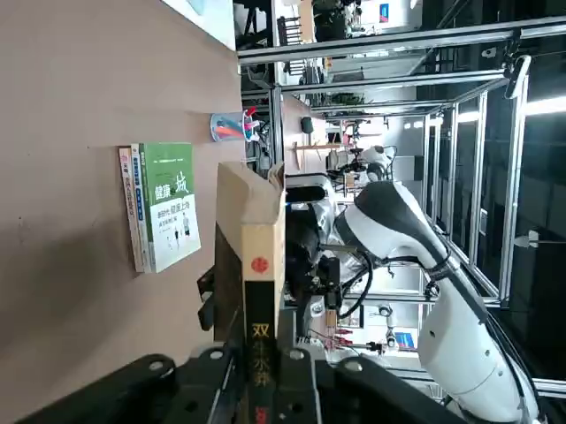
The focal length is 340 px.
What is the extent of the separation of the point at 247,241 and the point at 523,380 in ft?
1.97

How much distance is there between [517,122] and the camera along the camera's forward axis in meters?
1.62

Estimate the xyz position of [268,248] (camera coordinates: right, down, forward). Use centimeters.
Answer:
(-0.5, 1.1, 11.5)

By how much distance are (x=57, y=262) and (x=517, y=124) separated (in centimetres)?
191.3

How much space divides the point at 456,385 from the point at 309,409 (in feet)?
1.64

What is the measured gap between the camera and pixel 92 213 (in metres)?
0.54

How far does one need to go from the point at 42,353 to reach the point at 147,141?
40.2 cm

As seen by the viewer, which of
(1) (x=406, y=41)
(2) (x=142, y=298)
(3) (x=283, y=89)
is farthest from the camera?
(3) (x=283, y=89)

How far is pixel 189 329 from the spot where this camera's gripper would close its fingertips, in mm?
754

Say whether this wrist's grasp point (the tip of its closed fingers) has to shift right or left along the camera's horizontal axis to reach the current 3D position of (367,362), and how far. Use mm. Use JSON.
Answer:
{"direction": "right", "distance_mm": 34}

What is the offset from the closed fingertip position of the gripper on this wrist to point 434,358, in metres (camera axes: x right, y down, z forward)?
(0.213, 0.142, 0.308)

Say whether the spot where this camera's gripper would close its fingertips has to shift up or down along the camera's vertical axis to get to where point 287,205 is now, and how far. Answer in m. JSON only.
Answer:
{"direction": "up", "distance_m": 0.064}

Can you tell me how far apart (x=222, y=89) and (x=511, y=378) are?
0.98 m

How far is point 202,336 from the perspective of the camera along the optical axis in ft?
2.99

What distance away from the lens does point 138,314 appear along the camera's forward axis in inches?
25.37

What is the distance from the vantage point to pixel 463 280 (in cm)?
46.0

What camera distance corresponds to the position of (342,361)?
107 millimetres

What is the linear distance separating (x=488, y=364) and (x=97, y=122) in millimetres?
688

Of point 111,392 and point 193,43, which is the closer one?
point 111,392

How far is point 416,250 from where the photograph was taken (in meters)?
0.43

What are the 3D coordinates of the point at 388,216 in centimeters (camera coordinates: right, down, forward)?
(13.0, 0.0, 42.9)

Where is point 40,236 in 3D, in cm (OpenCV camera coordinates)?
(-32.1, 2.5, 44.6)

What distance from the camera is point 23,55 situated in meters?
0.42

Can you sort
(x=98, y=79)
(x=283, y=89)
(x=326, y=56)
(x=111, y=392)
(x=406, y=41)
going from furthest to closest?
1. (x=283, y=89)
2. (x=326, y=56)
3. (x=406, y=41)
4. (x=98, y=79)
5. (x=111, y=392)

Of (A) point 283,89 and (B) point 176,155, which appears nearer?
(B) point 176,155

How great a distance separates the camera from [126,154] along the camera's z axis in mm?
596

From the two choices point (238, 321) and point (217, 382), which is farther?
point (238, 321)
